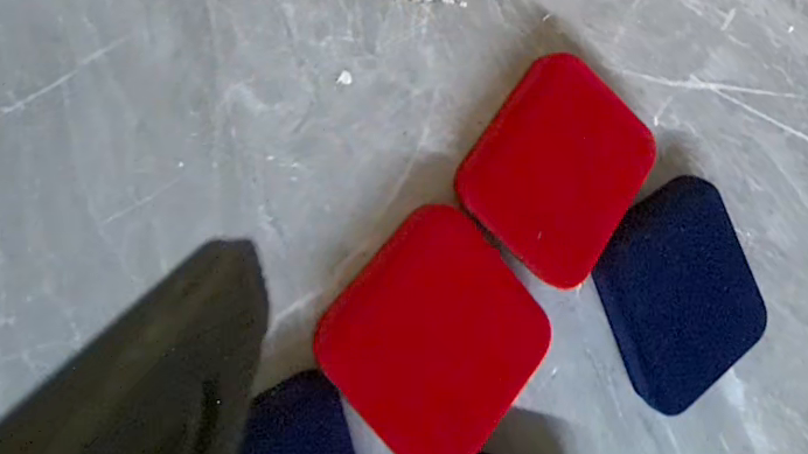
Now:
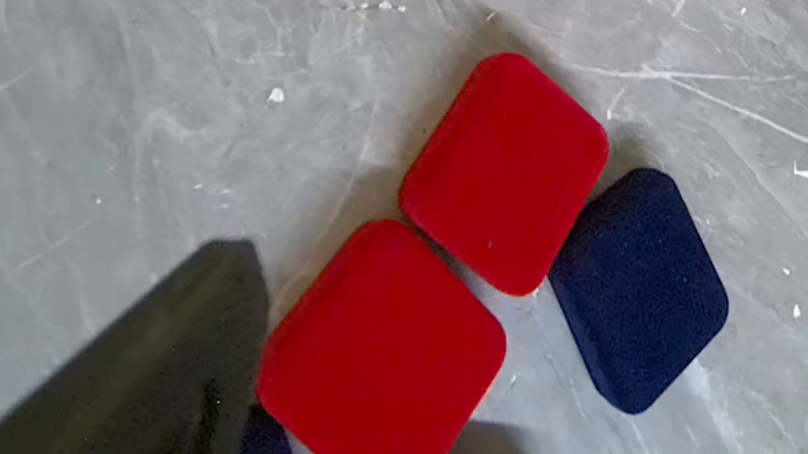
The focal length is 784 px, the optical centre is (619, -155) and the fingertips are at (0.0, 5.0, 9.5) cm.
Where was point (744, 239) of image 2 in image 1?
[783, 255]
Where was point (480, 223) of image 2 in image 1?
[529, 215]
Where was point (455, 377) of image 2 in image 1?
[500, 361]
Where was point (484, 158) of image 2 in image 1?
[535, 152]
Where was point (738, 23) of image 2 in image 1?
[785, 41]
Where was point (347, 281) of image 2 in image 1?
[403, 260]
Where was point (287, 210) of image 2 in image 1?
[350, 188]
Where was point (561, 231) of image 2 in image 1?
[606, 230]
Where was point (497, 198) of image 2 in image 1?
[547, 193]
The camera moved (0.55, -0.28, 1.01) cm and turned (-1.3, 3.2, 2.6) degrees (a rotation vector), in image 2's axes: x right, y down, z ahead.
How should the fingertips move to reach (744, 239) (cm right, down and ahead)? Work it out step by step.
Same point in image 1: (783, 255)
Lens distortion: small, but non-square pixels can throw off triangulation
Depth ≈ 32.0 cm
Right of the camera ≈ 5.1 cm
Down from the camera ≈ 15.1 cm
From the fingertips = (right, down, depth) - fingertips = (5.1, 15.1, 32.0) - (0.0, 5.0, 9.5) = (5.1, 10.1, 22.5) cm
Between the fingers? no
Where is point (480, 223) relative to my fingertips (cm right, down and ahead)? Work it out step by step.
Same point in image 1: (529, 215)
Lens distortion: small
Corrected for the turn = (529, 215) rotated by (1.3, -3.2, -2.6) degrees = (502, 201)
Parallax in x = 502 - 480 = 22 px
Pixels from centre = 502 - 619 = -117 px
Depth = (focal length * move right - pixels from centre * move ahead) / parallax = (784 * 0.55 - (-117) * 1.01) / 22 = (431.2 - (-118.17)) / 22 = 549.37 / 22 = 25.0 cm
Right of the camera ≈ -4.4 cm
Down from the camera ≈ 11.3 cm
From the fingertips = (right, down, depth) - fingertips = (-4.4, 11.3, 25.0) - (0.0, 5.0, 9.5) = (-4.4, 6.3, 15.5) cm
Between the fingers? no
